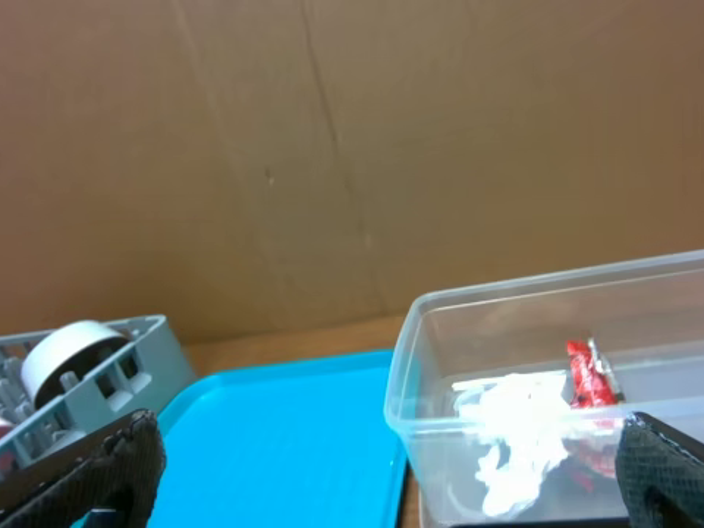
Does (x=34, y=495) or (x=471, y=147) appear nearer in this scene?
(x=34, y=495)

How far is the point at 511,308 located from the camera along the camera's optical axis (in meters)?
0.43

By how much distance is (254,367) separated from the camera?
0.65 metres

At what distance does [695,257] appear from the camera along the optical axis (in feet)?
1.22

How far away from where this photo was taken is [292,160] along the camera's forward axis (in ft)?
2.04

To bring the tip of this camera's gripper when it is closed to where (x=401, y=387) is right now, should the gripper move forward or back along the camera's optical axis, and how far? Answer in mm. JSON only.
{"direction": "forward", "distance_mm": 239}

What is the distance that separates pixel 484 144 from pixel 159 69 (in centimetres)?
41.8

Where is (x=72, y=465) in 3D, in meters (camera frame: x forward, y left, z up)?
(0.074, 0.041, -0.030)

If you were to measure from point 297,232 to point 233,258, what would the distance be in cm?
10.9

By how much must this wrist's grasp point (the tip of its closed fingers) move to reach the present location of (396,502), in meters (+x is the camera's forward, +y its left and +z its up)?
(0.253, -0.026, -0.141)

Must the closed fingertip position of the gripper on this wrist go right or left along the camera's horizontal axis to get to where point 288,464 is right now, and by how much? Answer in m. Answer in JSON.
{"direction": "left", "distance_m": 0.064}

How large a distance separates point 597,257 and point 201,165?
0.53 metres

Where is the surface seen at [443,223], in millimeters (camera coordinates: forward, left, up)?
(608, -119, 52)

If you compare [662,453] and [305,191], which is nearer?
[662,453]

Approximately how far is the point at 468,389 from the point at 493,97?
1.071 feet

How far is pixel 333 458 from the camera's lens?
0.43 m

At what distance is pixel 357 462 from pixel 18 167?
66.4 cm

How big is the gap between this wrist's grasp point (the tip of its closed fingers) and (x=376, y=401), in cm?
41.0

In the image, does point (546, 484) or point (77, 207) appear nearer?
point (546, 484)

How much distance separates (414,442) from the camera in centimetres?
28.8

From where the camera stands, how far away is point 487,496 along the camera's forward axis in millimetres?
305

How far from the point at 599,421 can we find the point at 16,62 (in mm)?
792

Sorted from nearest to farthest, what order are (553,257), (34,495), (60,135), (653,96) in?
(34,495), (653,96), (553,257), (60,135)

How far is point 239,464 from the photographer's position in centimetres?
45.9

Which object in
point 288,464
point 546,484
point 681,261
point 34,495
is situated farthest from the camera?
point 288,464

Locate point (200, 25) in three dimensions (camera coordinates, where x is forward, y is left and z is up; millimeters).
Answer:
(581, 181, 285)

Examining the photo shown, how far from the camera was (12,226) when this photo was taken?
78.0 cm
